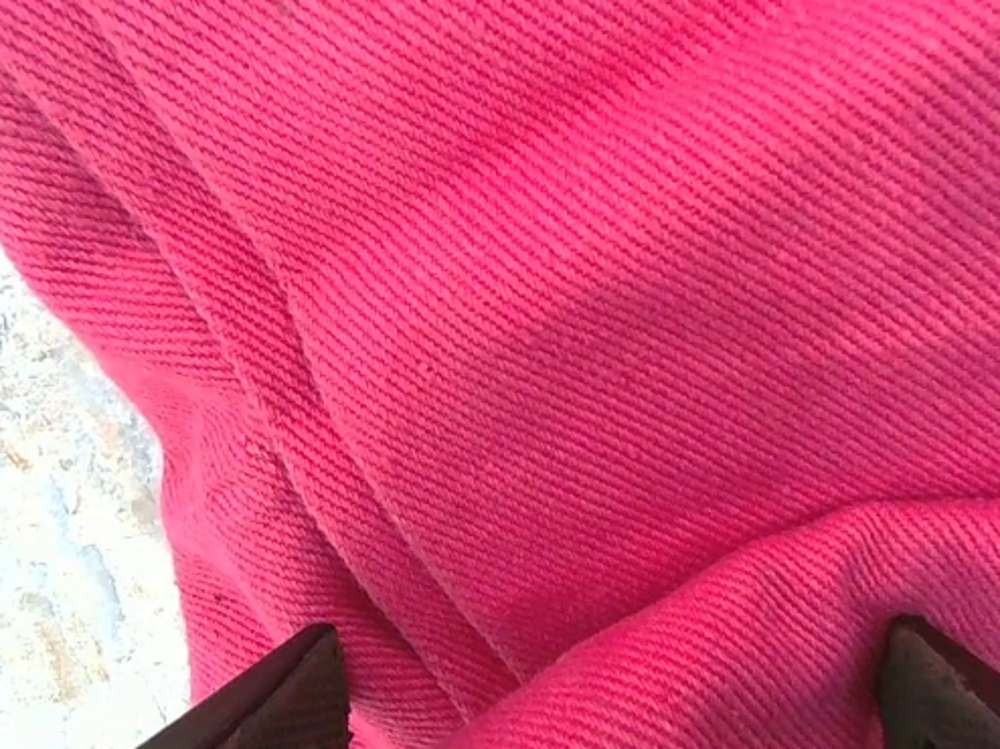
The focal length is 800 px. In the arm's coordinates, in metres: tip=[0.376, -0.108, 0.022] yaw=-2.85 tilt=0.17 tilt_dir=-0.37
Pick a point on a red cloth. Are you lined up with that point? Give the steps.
Red cloth: pixel (628, 300)
Where the gripper would land: (613, 667)
Gap right in the image ≈ 0.002 m
Gap up in the image ≈ 0.043 m
Image right, in the arm's axes = (cos(yaw), sin(yaw)) = (cos(-2.85), sin(-2.85)) = (-0.958, -0.287)
Image up, in the arm's axes = (-sin(yaw), cos(yaw)) = (0.287, -0.958)
Move = gap right × image right + gap up × image up = 0.002 × (-0.958, -0.287) + 0.043 × (0.287, -0.958) = (0.010, -0.042) m
Goal = tip + move = (0.376, -0.108) + (0.010, -0.042) = (0.386, -0.150) m
Length of the move = √(0.010² + (-0.042)²) = 0.043 m
Lined up (within 0.02 m)? 0.043 ≥ 0.02, so no
